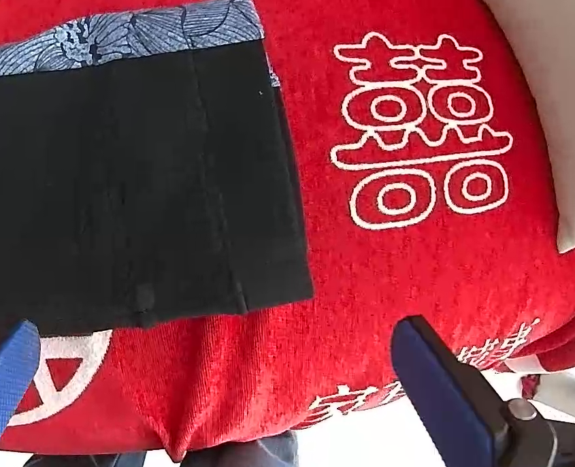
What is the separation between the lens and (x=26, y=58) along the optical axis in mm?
206

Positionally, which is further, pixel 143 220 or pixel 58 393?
pixel 58 393

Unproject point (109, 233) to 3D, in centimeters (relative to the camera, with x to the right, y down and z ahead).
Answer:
(-9.9, 0.1, 22.0)

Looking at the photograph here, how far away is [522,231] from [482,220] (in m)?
0.056

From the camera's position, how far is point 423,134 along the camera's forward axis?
1.111 feet

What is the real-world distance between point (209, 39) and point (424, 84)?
20.8cm

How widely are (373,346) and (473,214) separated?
14.3 cm

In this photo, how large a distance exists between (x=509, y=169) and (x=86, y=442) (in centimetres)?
45.6

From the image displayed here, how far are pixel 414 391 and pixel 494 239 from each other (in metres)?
0.295

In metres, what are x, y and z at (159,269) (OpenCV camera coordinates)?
(-0.070, 0.020, 0.223)

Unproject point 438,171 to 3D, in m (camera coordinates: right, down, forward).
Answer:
(0.131, -0.050, 0.340)

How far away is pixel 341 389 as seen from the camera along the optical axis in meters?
0.340

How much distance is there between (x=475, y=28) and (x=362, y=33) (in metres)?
0.145

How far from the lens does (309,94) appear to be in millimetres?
320

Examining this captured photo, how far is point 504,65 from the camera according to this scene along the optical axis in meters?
0.374

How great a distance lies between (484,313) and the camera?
0.360m

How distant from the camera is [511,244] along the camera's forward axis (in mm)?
359

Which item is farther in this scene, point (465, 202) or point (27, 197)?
point (465, 202)

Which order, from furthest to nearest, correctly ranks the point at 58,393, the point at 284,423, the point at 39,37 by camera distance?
the point at 284,423 > the point at 58,393 > the point at 39,37

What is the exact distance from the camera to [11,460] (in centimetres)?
67.9

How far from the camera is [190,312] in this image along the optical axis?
228mm

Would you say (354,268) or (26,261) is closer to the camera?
(26,261)

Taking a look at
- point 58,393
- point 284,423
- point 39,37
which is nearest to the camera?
point 39,37
